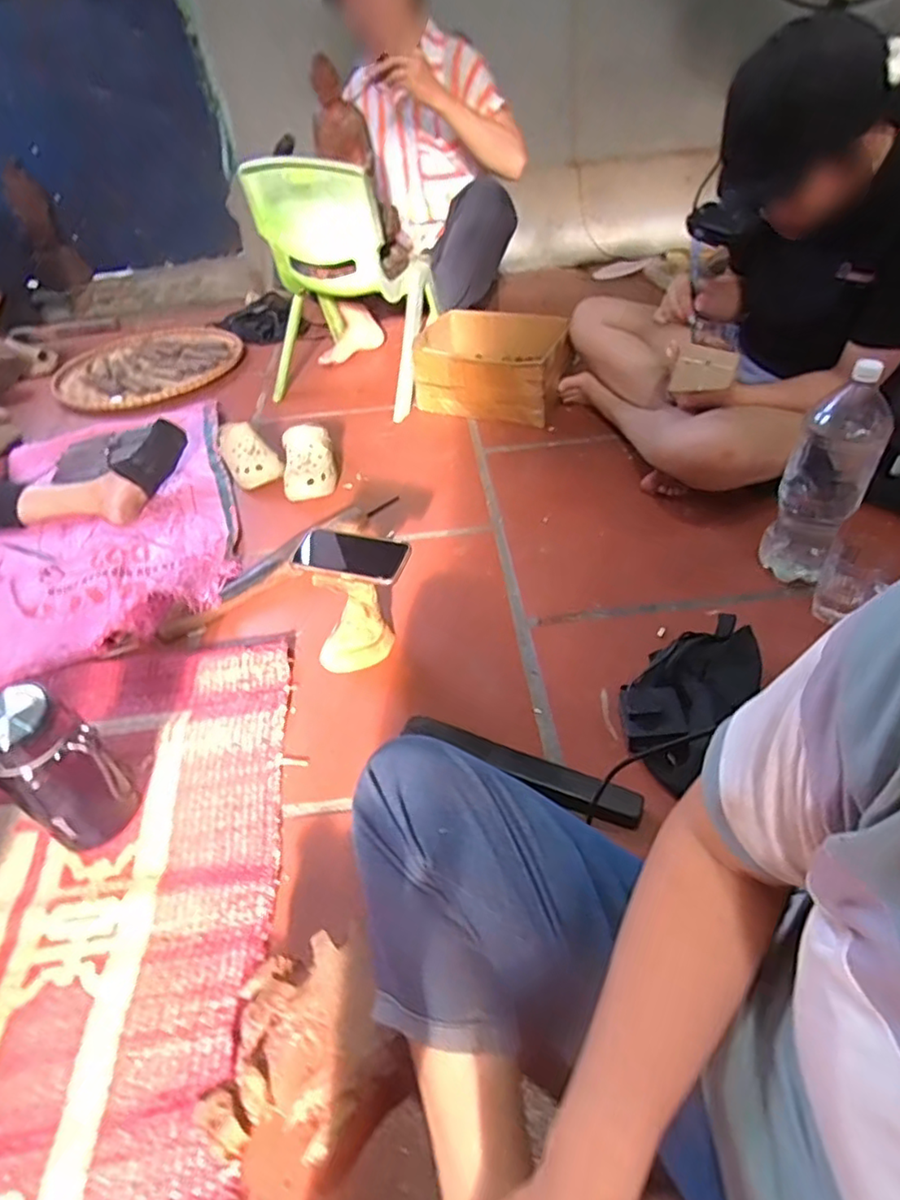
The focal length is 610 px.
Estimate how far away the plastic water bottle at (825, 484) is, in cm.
88.1
